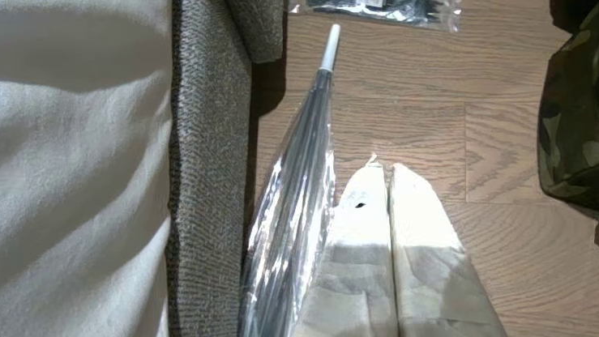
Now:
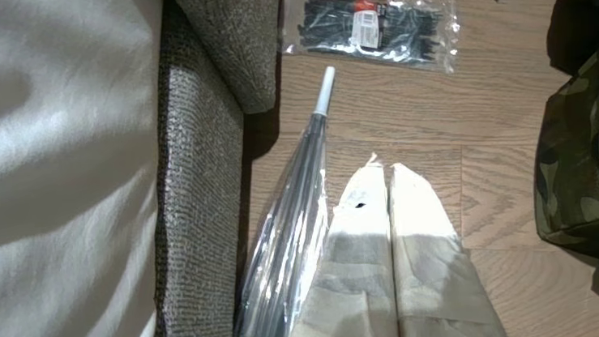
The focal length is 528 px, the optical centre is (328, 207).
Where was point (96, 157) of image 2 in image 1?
[118, 39]
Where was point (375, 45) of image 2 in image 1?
[380, 5]
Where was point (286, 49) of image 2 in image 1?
[292, 8]
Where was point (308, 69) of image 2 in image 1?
[314, 28]
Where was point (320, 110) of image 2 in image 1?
[326, 67]
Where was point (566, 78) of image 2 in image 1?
[569, 35]
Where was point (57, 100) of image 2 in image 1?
out of view
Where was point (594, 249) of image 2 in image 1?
[597, 199]
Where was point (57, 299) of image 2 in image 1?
[82, 158]
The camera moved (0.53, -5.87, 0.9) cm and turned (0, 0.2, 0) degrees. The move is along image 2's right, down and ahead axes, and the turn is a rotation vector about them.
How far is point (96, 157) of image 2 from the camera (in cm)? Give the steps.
Same point in image 1: (118, 39)
Lens distortion: small
Without the rotation = (118, 39) rotated by (0, -0.2, 0) degrees = (116, 39)
Disparity in y = 39 - 157 = -118 px
Pixels from centre = 39 - 207 = -168 px
Depth = (focal length × move down - pixels from centre × move ahead) / disparity = (528 × (-5.87) - (-168) × 0.9) / (-118) = (-3099.36 - (-151.2)) / (-118) = -2948.16 / (-118) = 25.0 cm
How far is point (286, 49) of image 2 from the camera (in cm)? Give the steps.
Same point in image 1: (292, 8)
Lens distortion: small
Without the rotation = (292, 8) rotated by (0, -0.2, 0) degrees = (290, 8)
Disparity in y = 8 - 49 = -41 px
Pixels from centre = 8 - 207 = -199 px
Depth = (focal length × move down - pixels from centre × move ahead) / disparity = (528 × (-5.87) - (-199) × 0.9) / (-41) = (-3099.36 - (-179.1)) / (-41) = -2920.26 / (-41) = 71.2 cm
